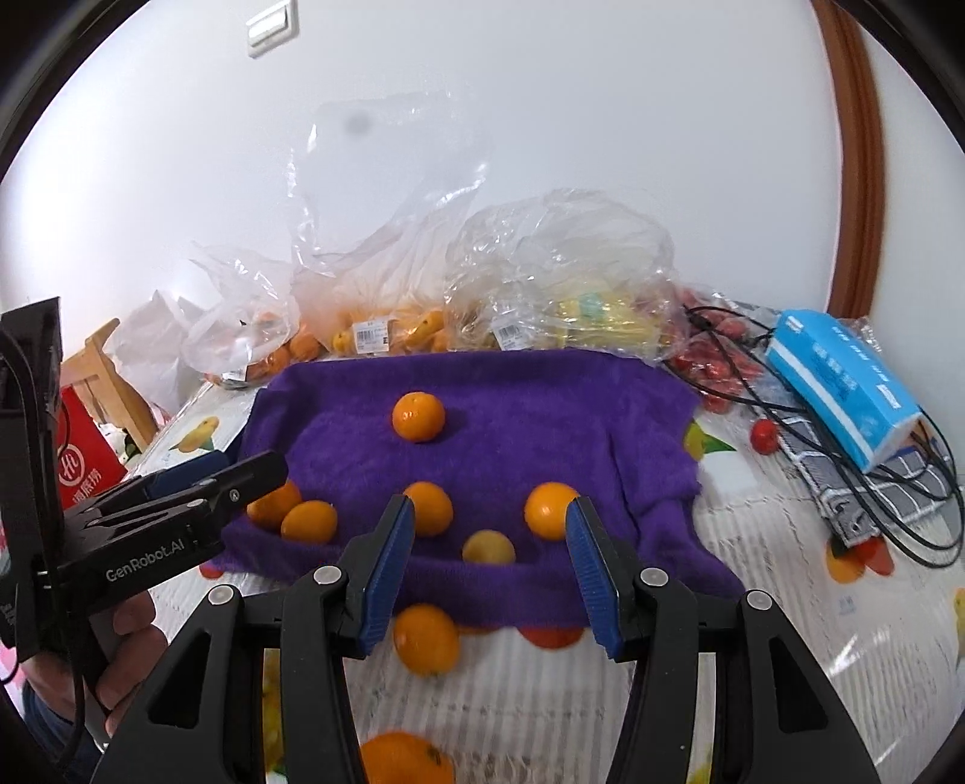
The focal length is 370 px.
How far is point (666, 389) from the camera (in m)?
0.274
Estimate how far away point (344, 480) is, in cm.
26.0
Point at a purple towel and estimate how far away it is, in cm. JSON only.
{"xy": [531, 398], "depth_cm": 31.3}
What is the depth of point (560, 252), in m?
0.256
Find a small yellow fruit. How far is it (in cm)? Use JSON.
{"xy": [489, 546], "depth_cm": 18.0}
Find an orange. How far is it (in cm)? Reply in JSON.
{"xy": [426, 640], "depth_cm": 14.3}
